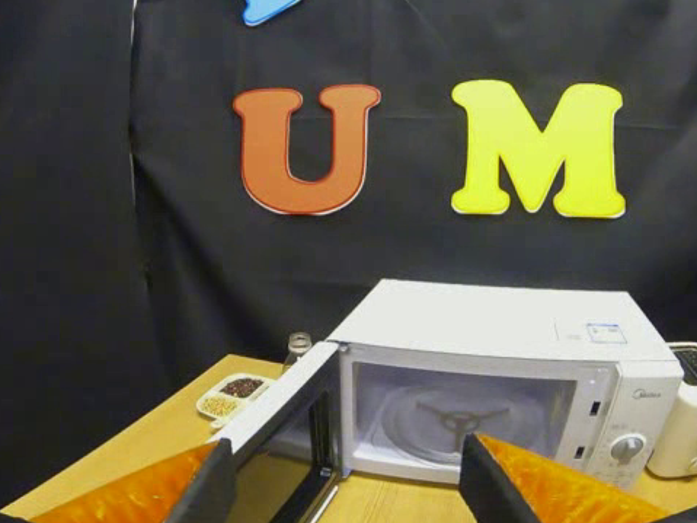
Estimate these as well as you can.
how far away is the surface at (x=106, y=305) from the camera in this shot
[a] 9.0 inches [b] 38.0 inches [c] 78.1 inches [d] 18.5 inches
[b] 38.0 inches
Give me the depth of the surface at (x=415, y=426).
[a] 11.8 inches [b] 2.5 inches [c] 5.5 inches [d] 25.4 inches
[d] 25.4 inches
What's the camera-distance offset of the surface at (x=610, y=210) beyond the surface at (x=400, y=434)?
[a] 6.8 inches [b] 13.9 inches
[a] 6.8 inches
Range to the surface at (x=395, y=482)?
[a] 22.3 inches [b] 48.9 inches
[a] 22.3 inches
Range to the surface at (x=138, y=2)?
[a] 59.8 inches [b] 35.6 inches
[b] 35.6 inches
distance from camera to the surface at (x=267, y=375)?
[a] 54.3 inches [b] 85.6 inches [c] 21.8 inches [d] 34.4 inches
[d] 34.4 inches
